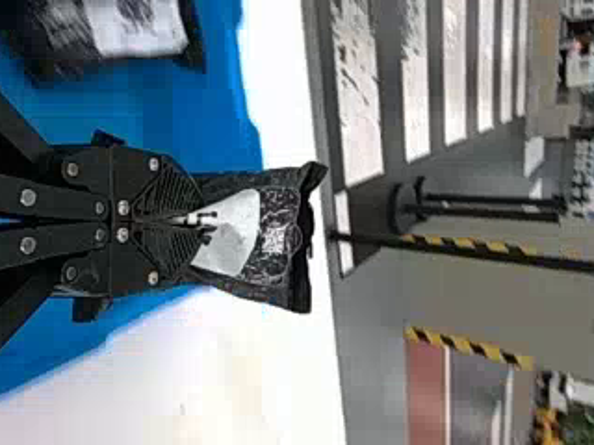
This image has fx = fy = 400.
[request] How far does the camera sit from the spot at [593, 290]?
[reply] 1.90m
[request] how far away is the spot at [477, 149] from the camera in this shot
[reply] 3.77m
[request] Is the distance from the camera to the spot at [451, 60] greater than the distance to the spot at [550, 399]?
[reply] no
